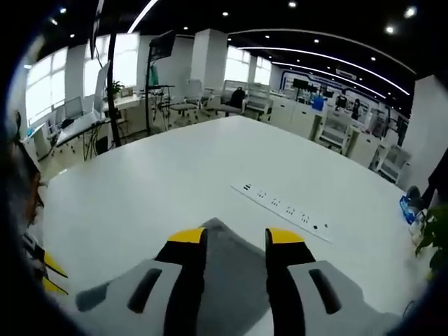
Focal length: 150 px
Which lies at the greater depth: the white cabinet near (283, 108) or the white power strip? The white cabinet
